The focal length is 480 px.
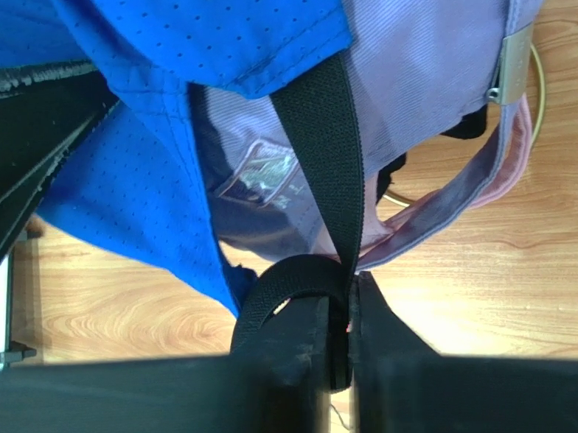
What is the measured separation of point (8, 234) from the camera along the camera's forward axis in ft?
0.471

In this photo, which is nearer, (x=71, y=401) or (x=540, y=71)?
(x=71, y=401)

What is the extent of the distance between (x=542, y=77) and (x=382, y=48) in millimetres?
211

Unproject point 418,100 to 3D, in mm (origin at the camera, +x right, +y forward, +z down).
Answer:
(35, 124, -31)

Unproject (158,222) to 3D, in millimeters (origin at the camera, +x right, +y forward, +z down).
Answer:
(-38, 147, 2)

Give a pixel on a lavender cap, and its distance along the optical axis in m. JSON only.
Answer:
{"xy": [423, 62], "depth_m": 0.119}

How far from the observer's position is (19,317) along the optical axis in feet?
2.114

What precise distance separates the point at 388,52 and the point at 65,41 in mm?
86

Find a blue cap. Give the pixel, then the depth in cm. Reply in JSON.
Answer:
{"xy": [178, 17], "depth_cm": 11.1}

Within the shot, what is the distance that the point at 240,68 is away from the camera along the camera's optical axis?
111 mm

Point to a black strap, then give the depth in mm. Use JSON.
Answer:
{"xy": [323, 149], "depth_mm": 117}

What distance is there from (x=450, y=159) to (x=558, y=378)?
0.298 m

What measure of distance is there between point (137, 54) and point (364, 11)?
0.055m

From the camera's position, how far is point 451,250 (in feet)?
1.022

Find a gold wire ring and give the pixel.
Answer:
(535,84)

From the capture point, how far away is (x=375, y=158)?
131 millimetres

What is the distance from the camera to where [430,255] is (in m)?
0.321

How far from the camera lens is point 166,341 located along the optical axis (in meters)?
0.492

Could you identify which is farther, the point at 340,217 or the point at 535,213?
the point at 535,213

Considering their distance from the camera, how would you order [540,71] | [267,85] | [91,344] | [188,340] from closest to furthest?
[267,85]
[540,71]
[188,340]
[91,344]

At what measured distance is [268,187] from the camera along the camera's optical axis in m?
0.133
